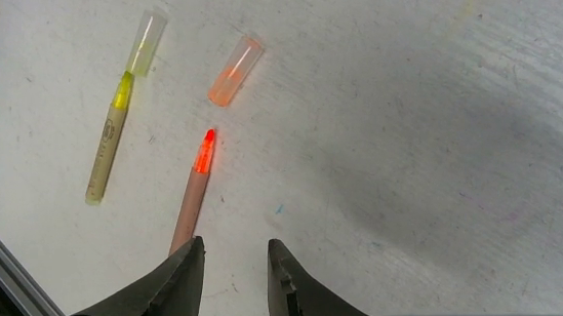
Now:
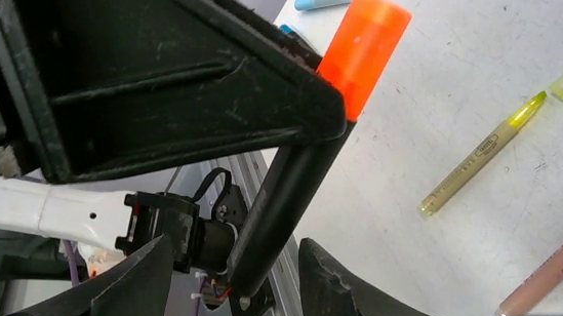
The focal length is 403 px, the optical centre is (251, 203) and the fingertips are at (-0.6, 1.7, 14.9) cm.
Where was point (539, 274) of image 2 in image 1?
[177, 233]
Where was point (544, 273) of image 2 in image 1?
[179, 232]
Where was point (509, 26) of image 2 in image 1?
[85, 1]
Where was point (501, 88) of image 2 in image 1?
[103, 68]
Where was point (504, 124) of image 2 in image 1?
[112, 108]
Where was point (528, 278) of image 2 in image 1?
[173, 238]
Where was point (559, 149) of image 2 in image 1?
[157, 120]
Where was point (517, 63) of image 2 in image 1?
[103, 40]
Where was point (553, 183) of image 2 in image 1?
[163, 152]
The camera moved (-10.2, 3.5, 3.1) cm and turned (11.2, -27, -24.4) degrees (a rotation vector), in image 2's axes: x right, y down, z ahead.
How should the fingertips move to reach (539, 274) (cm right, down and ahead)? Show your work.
In image 1: (177, 233)
Lens distortion: small
Without the rotation = (177, 233) rotated by (-11.2, 27, 24.4) degrees = (342, 321)
Parallax in x = 342 - 539 = -197 px
Pixels from centre = 342 - 251 = 91 px
Depth = (focal length × move right - pixels from centre × move ahead) / parallax = (403 × (-10.2) - 91 × 3.1) / (-197) = (-4110.6 - 282.1) / (-197) = -4392.7 / (-197) = 22.3 cm
Right of the camera ≈ 16.2 cm
Down from the camera ≈ 4.0 cm
From the fingertips = (right, down, depth) - fingertips = (16.2, 4.0, 22.3) - (-0.6, 1.7, 14.9) = (16.8, 2.3, 7.4) cm
If I closed now, would that point be between the fingertips? no
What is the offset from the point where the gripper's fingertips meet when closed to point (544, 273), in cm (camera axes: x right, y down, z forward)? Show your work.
In image 1: (179, 232)
Lens distortion: small
Without the rotation = (179, 232) rotated by (-11.2, 27, 24.4) degrees = (345, 321)
Parallax in x = 345 - 544 = -199 px
Pixels from centre = 345 - 251 = 94 px
Depth = (focal length × move right - pixels from centre × move ahead) / parallax = (403 × (-10.2) - 94 × 3.1) / (-199) = (-4110.6 - 291.4) / (-199) = -4402 / (-199) = 22.1 cm
Right of the camera ≈ 16.3 cm
Down from the camera ≈ 3.9 cm
From the fingertips = (right, down, depth) - fingertips = (16.3, 3.9, 22.1) - (-0.6, 1.7, 14.9) = (16.9, 2.2, 7.2) cm
If I closed now, would that point be between the fingertips? no
